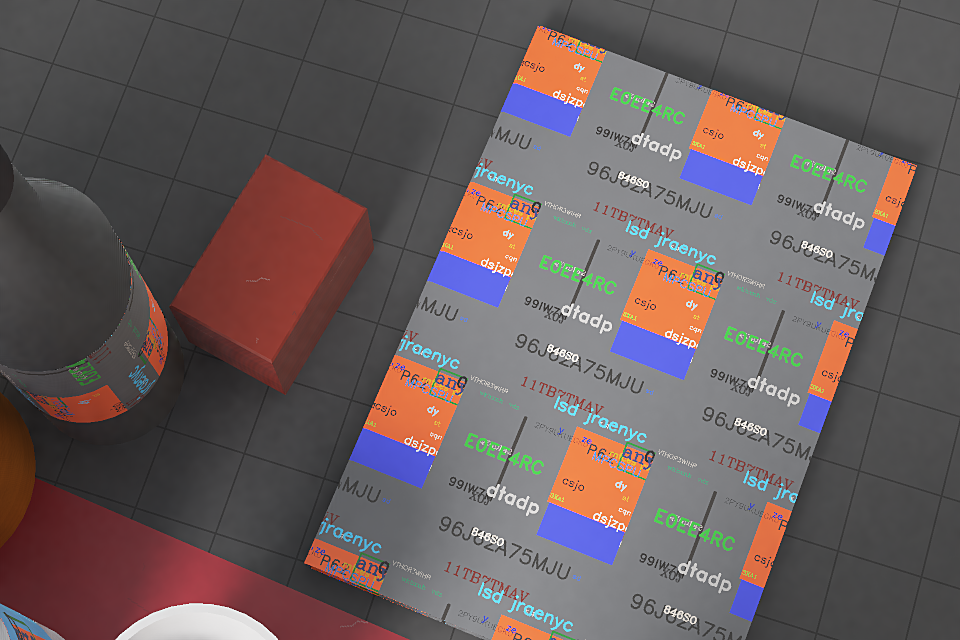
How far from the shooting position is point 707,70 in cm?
75.4

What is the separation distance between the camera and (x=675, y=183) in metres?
0.729

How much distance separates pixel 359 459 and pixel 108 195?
0.507 ft

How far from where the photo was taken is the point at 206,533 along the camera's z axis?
700 millimetres

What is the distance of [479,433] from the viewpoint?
700mm

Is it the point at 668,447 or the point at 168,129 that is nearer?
the point at 668,447

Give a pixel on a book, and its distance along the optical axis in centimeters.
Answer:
(615,361), 70.9 centimeters

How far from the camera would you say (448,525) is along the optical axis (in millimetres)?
690

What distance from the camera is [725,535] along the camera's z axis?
27.14 inches

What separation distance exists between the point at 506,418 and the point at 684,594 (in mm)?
96

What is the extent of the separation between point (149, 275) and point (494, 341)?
0.143 m

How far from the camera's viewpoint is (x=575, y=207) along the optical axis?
2.384ft

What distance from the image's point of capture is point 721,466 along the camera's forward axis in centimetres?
69.7

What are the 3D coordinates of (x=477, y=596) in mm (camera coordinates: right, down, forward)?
(-1, 105, 683)

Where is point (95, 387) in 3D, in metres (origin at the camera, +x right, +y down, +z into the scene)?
(-0.135, 0.024, 0.631)

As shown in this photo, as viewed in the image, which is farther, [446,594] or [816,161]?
[816,161]

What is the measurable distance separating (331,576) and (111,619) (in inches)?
3.37
